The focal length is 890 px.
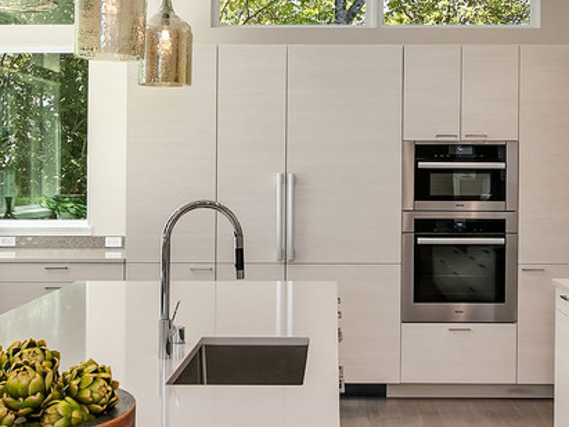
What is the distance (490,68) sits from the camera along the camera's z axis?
17.1 feet

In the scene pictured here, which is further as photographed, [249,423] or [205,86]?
[205,86]

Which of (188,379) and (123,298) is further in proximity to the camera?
(123,298)

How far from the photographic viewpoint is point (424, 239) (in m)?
5.26

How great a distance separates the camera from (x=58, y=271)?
17.5 feet

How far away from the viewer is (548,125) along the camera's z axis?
5.18m

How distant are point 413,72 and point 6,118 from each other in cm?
277

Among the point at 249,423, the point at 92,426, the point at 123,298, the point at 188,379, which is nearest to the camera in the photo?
the point at 92,426

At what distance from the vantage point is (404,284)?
5.26 meters

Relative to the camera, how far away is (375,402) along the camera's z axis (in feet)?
17.3

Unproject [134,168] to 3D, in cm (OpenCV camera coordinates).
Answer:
(-89, -27, 535)

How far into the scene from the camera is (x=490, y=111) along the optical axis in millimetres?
5207

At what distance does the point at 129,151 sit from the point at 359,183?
1.38 metres

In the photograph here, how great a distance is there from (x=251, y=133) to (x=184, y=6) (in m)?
1.07

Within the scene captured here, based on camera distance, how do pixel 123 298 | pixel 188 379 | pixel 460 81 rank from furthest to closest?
pixel 460 81, pixel 123 298, pixel 188 379

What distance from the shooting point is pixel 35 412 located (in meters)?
1.34

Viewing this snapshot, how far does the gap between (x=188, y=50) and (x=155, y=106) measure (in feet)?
6.54

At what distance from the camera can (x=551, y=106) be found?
5175mm

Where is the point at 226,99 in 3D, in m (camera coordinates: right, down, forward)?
(-0.35, -0.68, 5.29)

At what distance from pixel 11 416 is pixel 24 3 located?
3.14 ft

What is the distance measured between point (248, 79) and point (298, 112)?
36 centimetres

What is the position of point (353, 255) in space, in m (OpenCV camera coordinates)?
(0.41, 0.24, 5.28)

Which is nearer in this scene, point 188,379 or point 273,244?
point 188,379
